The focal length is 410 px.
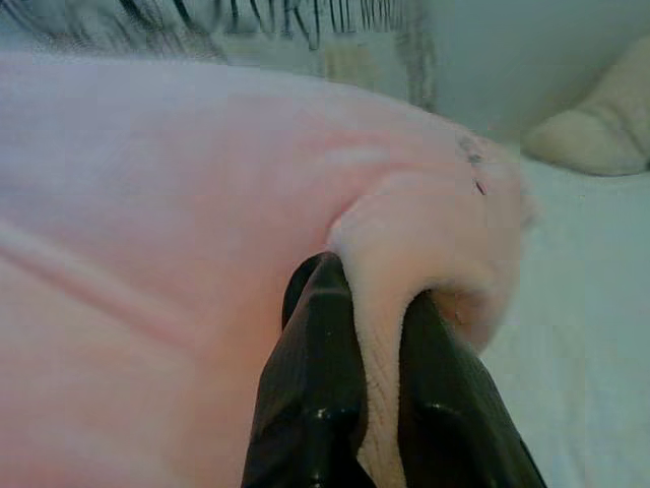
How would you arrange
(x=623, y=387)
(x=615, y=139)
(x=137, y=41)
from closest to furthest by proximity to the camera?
(x=137, y=41)
(x=623, y=387)
(x=615, y=139)

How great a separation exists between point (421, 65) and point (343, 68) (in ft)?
1.567

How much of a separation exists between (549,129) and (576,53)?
21.4 cm

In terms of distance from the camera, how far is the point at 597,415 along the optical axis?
327 millimetres

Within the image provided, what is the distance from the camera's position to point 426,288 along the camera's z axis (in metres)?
0.072

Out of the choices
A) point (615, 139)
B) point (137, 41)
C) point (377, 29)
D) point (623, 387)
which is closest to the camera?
point (137, 41)

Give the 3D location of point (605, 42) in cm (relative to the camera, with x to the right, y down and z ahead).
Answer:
(62.2, -44.1, 91.0)

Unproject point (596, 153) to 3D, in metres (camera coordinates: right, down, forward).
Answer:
(0.557, -0.183, 0.840)

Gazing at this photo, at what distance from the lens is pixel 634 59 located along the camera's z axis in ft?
2.808

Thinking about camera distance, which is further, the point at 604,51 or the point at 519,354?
the point at 604,51

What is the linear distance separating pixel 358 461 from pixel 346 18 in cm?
58.8

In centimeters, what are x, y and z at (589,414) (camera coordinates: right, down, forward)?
(21.0, 13.5, 32.8)

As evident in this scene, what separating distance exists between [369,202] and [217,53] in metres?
0.217

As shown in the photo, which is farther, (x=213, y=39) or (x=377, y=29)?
(x=377, y=29)

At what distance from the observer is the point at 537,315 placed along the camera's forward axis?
1.414 ft

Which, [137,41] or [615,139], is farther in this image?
[615,139]

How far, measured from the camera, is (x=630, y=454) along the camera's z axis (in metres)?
0.299

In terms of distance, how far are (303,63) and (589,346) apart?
0.405 meters

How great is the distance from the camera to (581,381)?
357mm

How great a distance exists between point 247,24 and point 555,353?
394 millimetres

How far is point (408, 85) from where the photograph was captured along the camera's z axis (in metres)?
0.872

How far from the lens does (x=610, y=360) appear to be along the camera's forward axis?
382mm

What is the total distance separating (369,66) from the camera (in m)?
0.639
